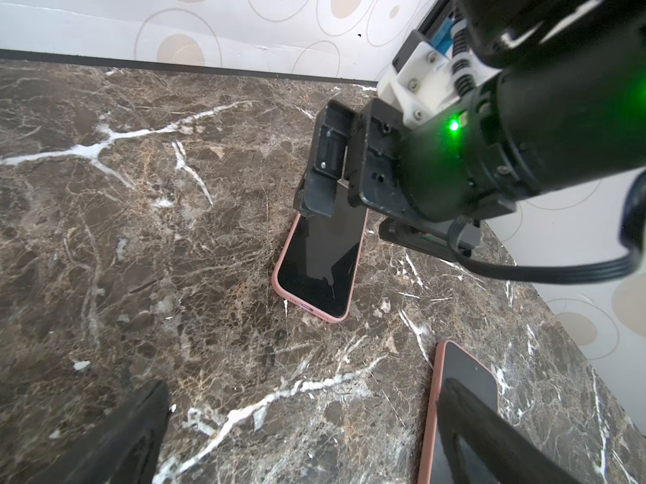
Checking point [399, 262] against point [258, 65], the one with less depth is point [399, 262].
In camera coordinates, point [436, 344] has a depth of 11.6 inches.
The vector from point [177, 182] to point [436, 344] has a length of 11.5 inches.
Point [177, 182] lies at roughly 8.9 inches from the camera.
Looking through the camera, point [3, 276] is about 5.6 inches away.
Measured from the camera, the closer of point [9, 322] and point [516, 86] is point [516, 86].
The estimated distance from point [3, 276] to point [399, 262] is 13.0 inches.
